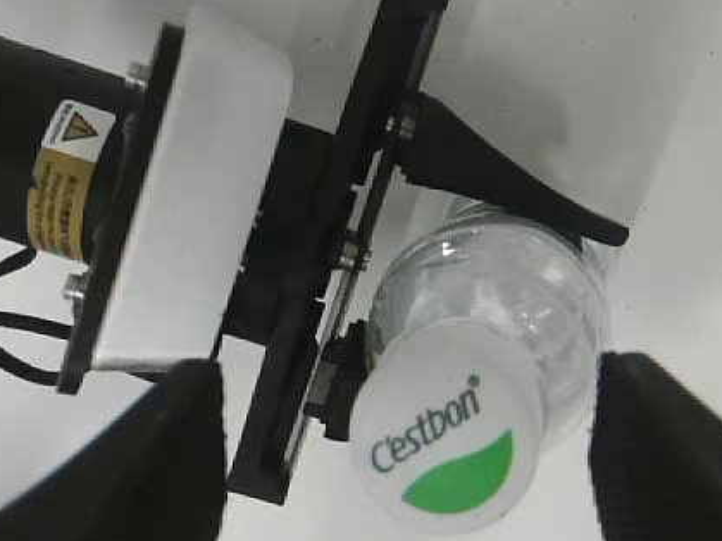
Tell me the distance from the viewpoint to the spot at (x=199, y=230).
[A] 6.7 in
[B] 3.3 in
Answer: [A]
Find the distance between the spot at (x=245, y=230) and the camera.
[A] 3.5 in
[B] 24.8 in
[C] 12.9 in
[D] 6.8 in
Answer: [D]
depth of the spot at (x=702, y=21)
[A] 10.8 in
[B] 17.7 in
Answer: [A]
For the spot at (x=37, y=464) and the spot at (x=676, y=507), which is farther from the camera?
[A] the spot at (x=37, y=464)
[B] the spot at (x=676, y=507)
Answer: [A]
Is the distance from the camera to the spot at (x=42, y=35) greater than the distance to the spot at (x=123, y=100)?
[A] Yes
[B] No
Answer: [A]
